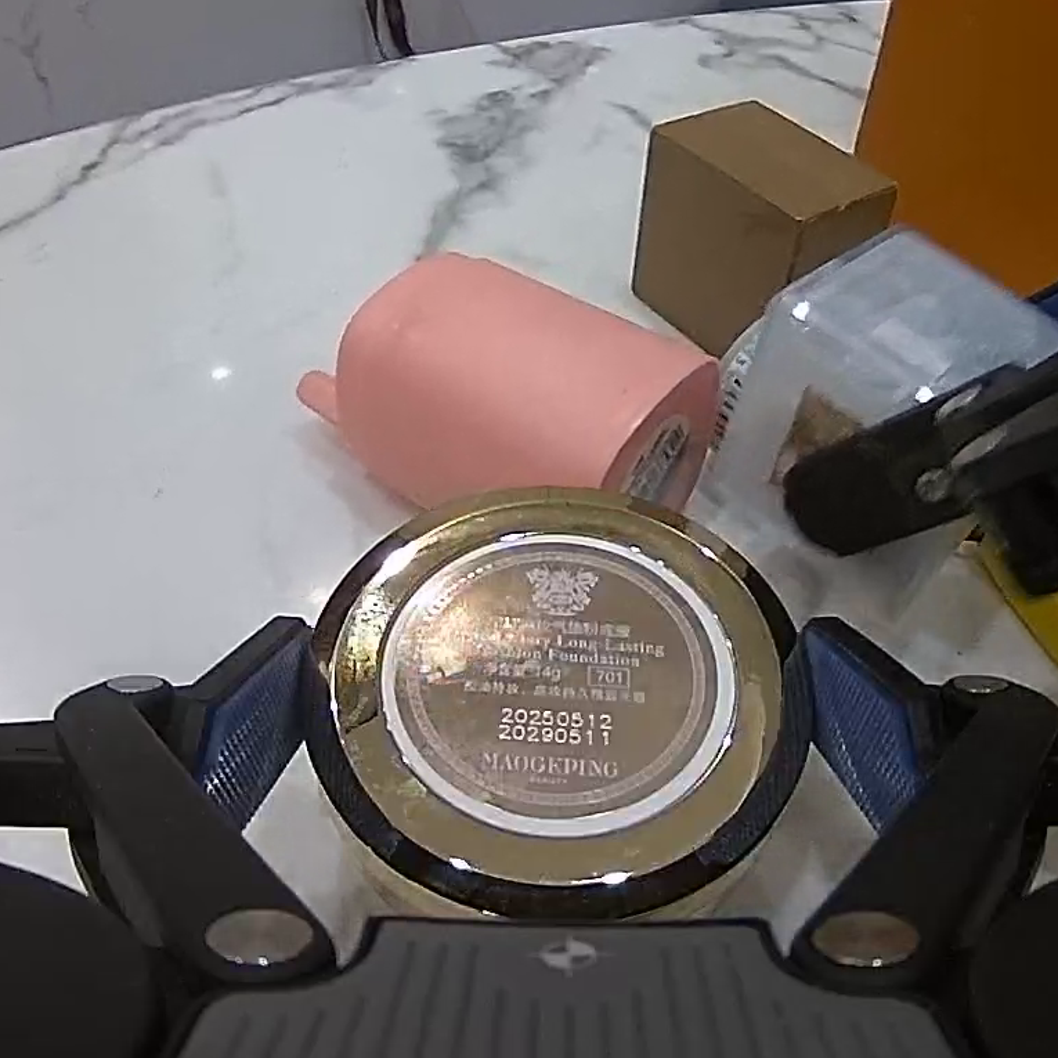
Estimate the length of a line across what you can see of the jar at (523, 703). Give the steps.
Actual size ≈ 6.6 cm
Edge pixels: (314, 703), (811, 703)
Apparent size = 811 - 314 = 497 px
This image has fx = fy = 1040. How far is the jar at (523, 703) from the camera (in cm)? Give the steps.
Distance from the camera = focal length × actual size / apparent size = 1040 × 6.6 / 497 = 13.8 cm
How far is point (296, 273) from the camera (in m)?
0.31
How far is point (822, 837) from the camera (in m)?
0.18
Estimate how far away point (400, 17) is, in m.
1.31
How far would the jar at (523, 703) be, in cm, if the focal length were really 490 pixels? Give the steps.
Distance from the camera = focal length × actual size / apparent size = 490 × 6.6 / 497 = 6.5 cm
